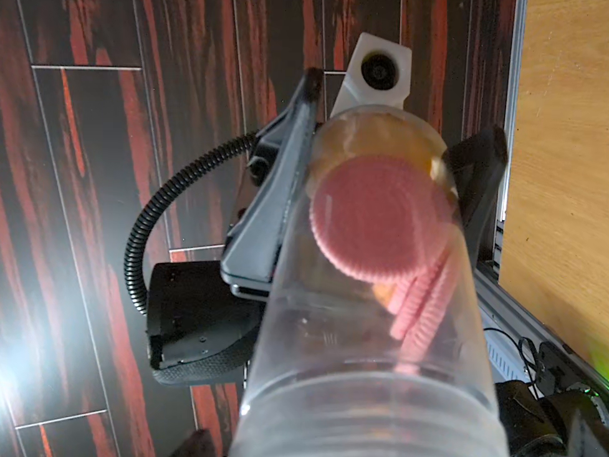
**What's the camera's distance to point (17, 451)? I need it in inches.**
28.5 in, roughly.

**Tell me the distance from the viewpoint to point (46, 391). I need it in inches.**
About 27.4 in from the camera.

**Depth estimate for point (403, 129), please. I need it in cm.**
It's roughly 14.0 cm from the lens.

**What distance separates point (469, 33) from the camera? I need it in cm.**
I'd estimate 59.3 cm.

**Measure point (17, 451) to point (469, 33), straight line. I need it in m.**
Just about 0.886 m.

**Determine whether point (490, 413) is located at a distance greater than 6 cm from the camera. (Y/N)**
Y.

